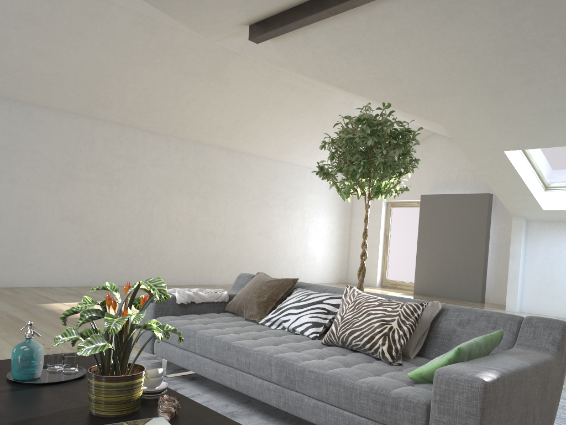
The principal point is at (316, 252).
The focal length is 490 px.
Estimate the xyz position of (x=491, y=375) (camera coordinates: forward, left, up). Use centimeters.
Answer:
(177, -63, -44)

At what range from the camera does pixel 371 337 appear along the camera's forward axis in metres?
2.47

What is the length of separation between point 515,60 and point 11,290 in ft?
23.7

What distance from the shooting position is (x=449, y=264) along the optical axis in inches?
414

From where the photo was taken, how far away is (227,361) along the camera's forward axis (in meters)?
2.71

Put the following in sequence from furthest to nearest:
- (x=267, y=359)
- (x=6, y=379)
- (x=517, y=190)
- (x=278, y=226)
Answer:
(x=278, y=226) > (x=517, y=190) > (x=267, y=359) > (x=6, y=379)

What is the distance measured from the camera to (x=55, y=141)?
25.2ft

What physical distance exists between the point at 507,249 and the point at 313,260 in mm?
4442

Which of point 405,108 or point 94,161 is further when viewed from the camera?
point 94,161

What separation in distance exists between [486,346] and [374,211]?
10385 mm

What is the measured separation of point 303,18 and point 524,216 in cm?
543

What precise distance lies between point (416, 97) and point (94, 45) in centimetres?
432

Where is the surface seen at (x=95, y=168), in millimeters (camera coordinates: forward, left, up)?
(8141, 3668, 1405)

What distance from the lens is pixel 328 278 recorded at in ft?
40.7

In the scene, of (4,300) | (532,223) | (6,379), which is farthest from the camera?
(532,223)

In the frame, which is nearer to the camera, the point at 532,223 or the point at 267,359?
the point at 267,359

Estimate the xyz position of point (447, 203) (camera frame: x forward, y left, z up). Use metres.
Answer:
(10.60, -2.82, 1.08)

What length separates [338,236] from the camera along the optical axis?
12.6m

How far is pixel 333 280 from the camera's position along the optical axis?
41.2ft

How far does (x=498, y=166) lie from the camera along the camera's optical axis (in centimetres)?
748

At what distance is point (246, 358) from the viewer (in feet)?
8.48

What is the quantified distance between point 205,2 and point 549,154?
5428mm

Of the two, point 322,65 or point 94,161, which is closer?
point 322,65
